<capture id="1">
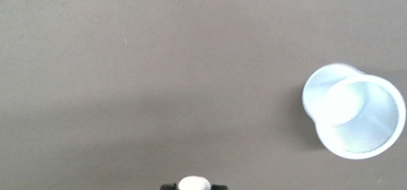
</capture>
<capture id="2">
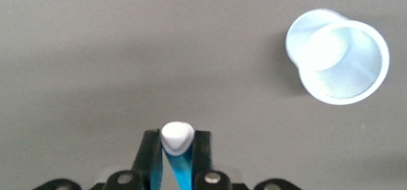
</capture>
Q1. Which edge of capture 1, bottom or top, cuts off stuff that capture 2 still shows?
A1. bottom

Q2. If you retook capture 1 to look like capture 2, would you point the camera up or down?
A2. down

